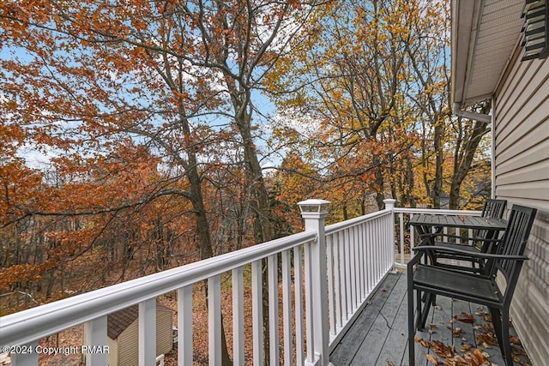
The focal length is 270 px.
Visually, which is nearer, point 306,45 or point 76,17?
point 76,17

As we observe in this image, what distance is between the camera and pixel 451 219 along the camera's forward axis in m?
2.99

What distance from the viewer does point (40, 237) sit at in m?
5.34

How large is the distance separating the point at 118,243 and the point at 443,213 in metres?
6.06

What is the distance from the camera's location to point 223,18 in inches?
187

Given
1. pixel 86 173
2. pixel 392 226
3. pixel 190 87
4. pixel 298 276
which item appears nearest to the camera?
pixel 298 276

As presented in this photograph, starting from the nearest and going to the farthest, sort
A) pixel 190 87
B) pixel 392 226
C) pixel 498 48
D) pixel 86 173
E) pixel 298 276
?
pixel 298 276
pixel 498 48
pixel 392 226
pixel 86 173
pixel 190 87

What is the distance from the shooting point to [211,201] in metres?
6.97

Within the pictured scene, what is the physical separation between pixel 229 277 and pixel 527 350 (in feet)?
13.9

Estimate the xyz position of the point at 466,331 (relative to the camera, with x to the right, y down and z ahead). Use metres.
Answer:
(1.74, 1.34, 2.41)

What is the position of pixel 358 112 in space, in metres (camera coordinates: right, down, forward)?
(2.44, -2.03, 7.69)

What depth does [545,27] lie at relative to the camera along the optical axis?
4.88 ft

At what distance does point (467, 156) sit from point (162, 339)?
923 cm

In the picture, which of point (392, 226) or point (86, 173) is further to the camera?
point (86, 173)

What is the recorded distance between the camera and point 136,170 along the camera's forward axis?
5105 millimetres

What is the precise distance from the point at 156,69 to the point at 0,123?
9.74 ft

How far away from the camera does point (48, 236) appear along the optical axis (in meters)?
5.09

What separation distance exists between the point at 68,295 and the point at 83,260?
28.0 inches

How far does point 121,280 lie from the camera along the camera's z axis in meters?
5.37

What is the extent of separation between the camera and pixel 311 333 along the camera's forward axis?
1.85m

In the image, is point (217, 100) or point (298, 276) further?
point (217, 100)

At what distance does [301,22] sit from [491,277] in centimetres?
517

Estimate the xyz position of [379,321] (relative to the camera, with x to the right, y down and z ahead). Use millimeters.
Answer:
(1017, 1344, 2574)
